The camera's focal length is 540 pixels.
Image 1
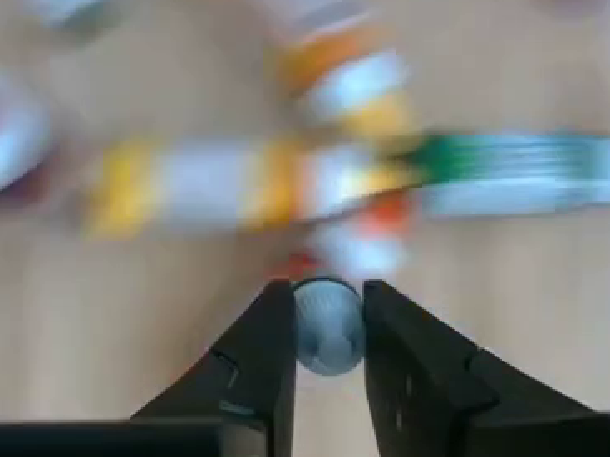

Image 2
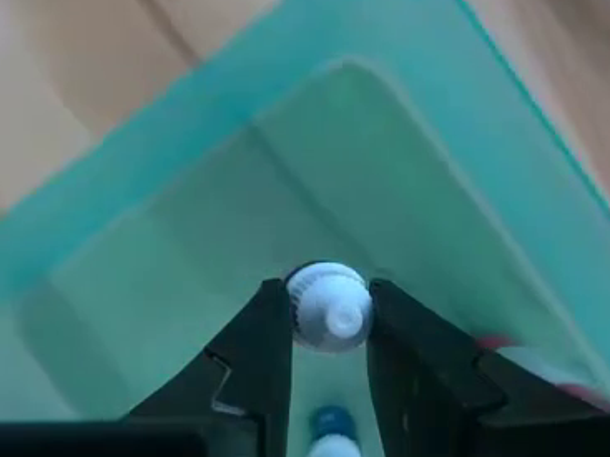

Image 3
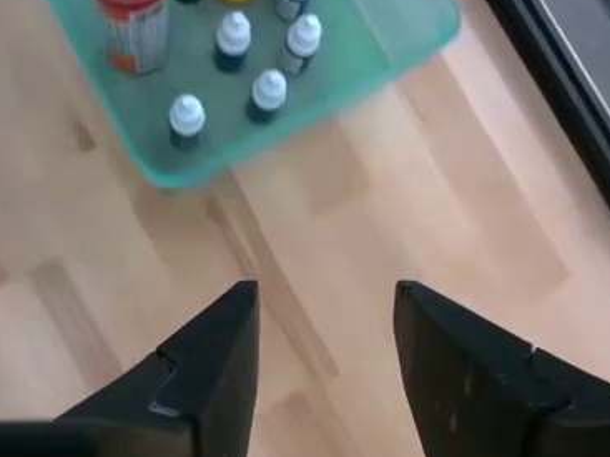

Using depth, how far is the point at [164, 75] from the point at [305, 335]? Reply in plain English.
The Euclidean distance from the point at [164, 75] to the point at [305, 335] measures 6.7 inches.
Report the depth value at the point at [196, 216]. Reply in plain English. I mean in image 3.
Measured from the camera, the point at [196, 216] is 11.9 inches away.
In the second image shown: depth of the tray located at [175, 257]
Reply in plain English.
The camera sees the tray located at [175, 257] at a depth of 7.8 inches.
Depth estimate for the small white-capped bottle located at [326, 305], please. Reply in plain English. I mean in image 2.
The depth of the small white-capped bottle located at [326, 305] is 3.9 inches.
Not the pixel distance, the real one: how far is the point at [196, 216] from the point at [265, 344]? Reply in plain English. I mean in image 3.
Measured in 3D, the distance from the point at [196, 216] to the point at [265, 344] is 3.2 inches.
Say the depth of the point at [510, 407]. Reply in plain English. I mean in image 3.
The point at [510, 407] lies at roughly 2.7 inches from the camera.
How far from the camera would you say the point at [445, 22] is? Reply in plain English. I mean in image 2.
Seen from the camera, the point at [445, 22] lies at a depth of 7.6 inches.
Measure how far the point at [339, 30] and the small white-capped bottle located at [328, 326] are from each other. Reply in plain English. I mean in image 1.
The distance from the point at [339, 30] to the small white-capped bottle located at [328, 326] is 5.5 inches.
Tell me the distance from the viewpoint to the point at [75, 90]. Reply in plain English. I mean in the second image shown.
Relative to the camera, the point at [75, 90] sits at a depth of 7.7 inches.
